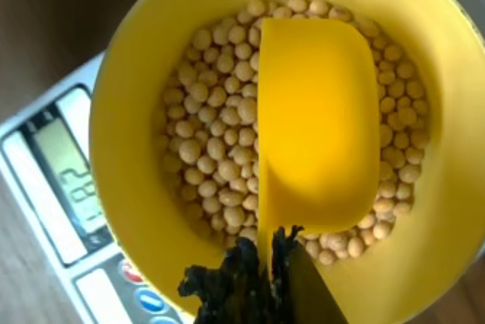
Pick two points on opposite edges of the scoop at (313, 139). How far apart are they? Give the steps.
True span: about 3.1 cm
Edges: (259, 139), (377, 140)
Span in the image = sqrt((377 - 259)^2 + (140 - 139)^2) = 118 px
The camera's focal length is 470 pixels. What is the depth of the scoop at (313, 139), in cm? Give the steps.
Distance from the camera = focal length * true span / span in the image = 470 * 3.1 / 118 = 12.3 cm
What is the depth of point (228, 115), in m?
0.161
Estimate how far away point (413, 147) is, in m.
0.157
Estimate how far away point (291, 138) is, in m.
0.119
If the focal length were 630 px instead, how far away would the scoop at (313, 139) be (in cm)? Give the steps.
Distance from the camera = focal length * true span / span in the image = 630 * 3.1 / 118 = 16.6 cm
